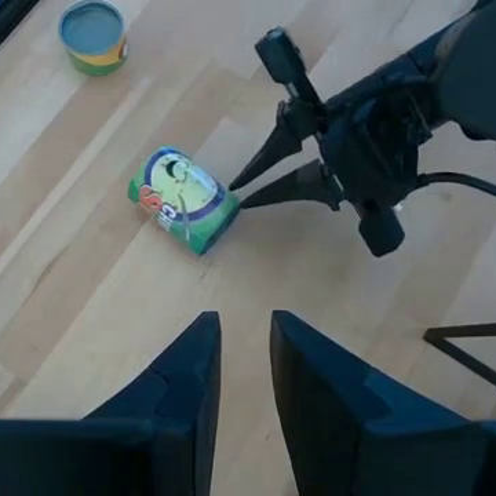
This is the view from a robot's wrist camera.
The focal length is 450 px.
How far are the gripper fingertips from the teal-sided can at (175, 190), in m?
0.278
